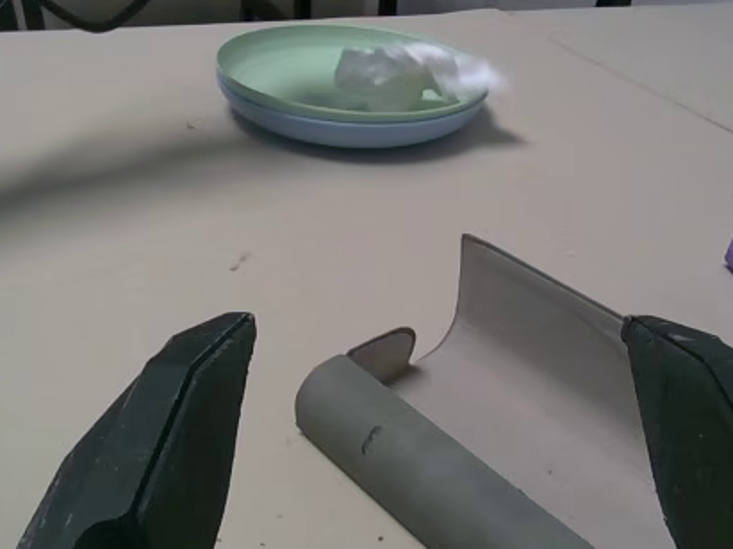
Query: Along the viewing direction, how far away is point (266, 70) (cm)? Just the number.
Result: 53
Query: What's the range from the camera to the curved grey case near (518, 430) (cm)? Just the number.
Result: 25
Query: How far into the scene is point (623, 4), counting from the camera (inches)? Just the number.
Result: 63
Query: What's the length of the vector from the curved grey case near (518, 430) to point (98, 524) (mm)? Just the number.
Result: 199
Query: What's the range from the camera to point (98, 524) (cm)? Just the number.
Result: 7
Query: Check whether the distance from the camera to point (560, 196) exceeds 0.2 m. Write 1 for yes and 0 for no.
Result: 1
